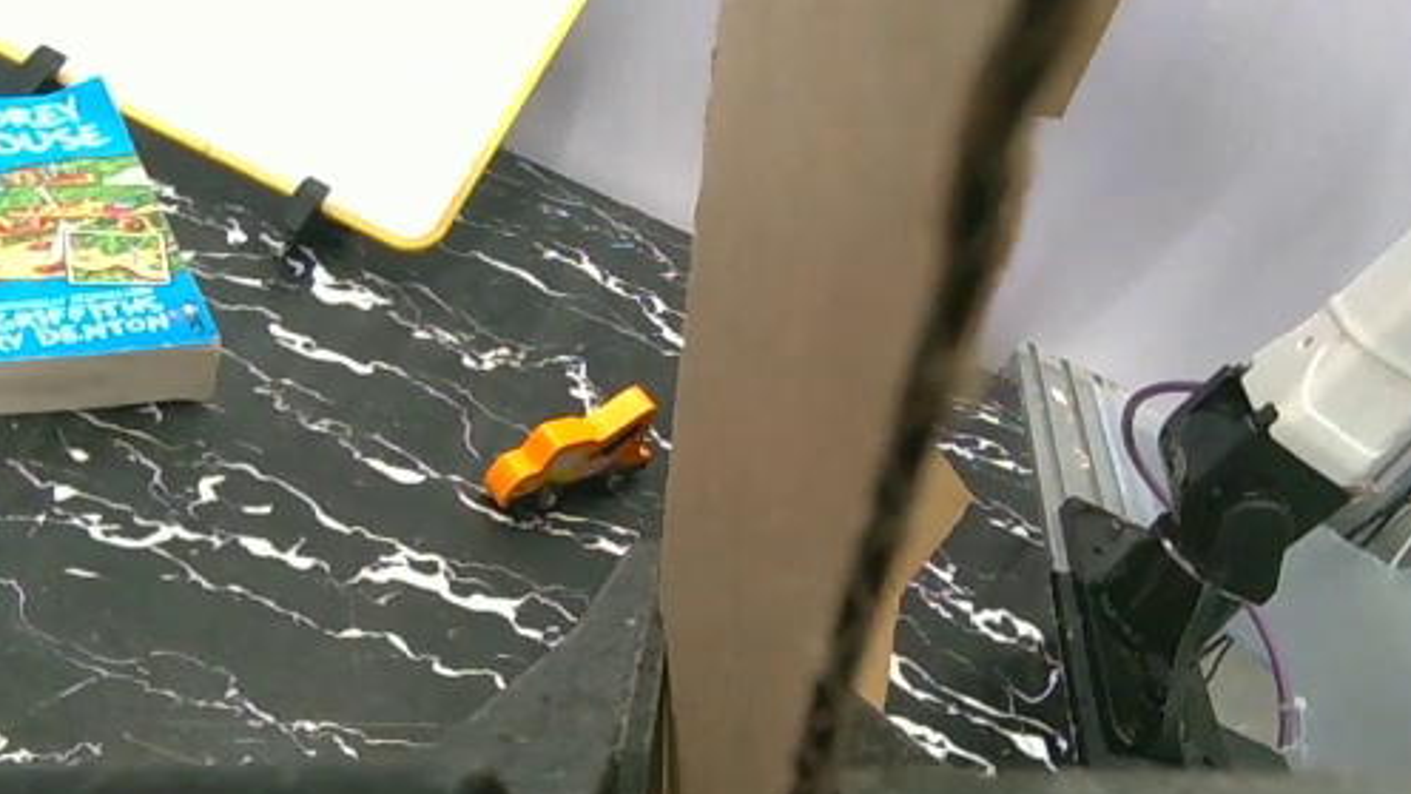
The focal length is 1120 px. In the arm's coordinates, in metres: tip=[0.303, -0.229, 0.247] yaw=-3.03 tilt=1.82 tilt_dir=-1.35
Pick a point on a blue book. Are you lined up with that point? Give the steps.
Blue book: pixel (1, 268)
Going straight down, the gripper lands: below the picture
Offset right in the picture ≈ -0.221 m
Offset up in the picture ≈ 0.287 m
Picture right, in the arm's axes = (cos(yaw), sin(yaw)) = (cos(-3.03), sin(-3.03)) = (-0.994, -0.111)
Picture up, in the arm's axes = (-sin(yaw), cos(yaw)) = (0.111, -0.994)
Move = offset right * picture right + offset up * picture up = -0.221 * (-0.994, -0.111) + 0.287 * (0.111, -0.994) = (0.252, -0.261) m
Goal = tip + move = (0.303, -0.229) + (0.252, -0.261) = (0.555, -0.490) m
Length of the move = sqrt(0.252^2 + (-0.261)^2) = 0.363 m
Lined up (within 0.02 m)? 0.363 >= 0.02, so no
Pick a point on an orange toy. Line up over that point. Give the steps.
Orange toy: pixel (570, 451)
Going straight down, the gripper lands: below the picture
Offset right in the picture ≈ 0.018 m
Offset up in the picture ≈ 0.287 m
Picture right, in the arm's axes = (cos(yaw), sin(yaw)) = (cos(-3.03), sin(-3.03)) = (-0.994, -0.111)
Picture up, in the arm's axes = (-sin(yaw), cos(yaw)) = (0.111, -0.994)
Move = offset right * picture right + offset up * picture up = 0.018 * (-0.994, -0.111) + 0.287 * (0.111, -0.994) = (0.014, -0.287) m
Goal = tip + move = (0.303, -0.229) + (0.014, -0.287) = (0.317, -0.516) m
Length of the move = sqrt(0.014^2 + (-0.287)^2) = 0.287 m
Lined up before the move (within 0.02 m)? 0.287 >= 0.02, so no
